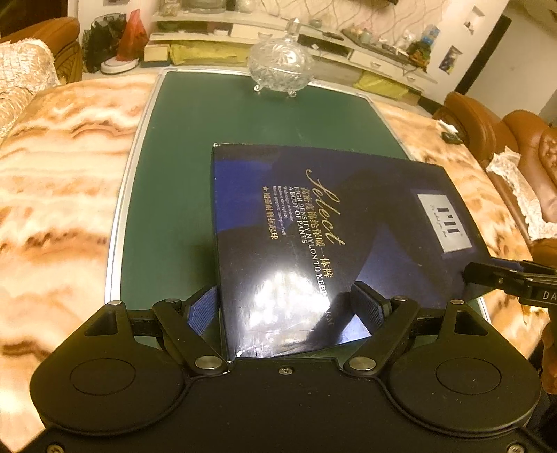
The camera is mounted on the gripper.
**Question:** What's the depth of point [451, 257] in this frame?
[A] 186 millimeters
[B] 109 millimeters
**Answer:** A

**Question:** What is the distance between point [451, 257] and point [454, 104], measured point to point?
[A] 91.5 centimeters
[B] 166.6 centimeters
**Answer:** B

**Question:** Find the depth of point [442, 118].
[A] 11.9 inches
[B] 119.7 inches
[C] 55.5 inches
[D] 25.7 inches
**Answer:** C

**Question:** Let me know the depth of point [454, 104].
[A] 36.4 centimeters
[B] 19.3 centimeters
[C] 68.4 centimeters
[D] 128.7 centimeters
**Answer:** D

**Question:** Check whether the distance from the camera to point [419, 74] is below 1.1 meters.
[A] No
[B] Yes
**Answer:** A

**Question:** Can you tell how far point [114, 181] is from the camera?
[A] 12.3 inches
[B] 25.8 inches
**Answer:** A

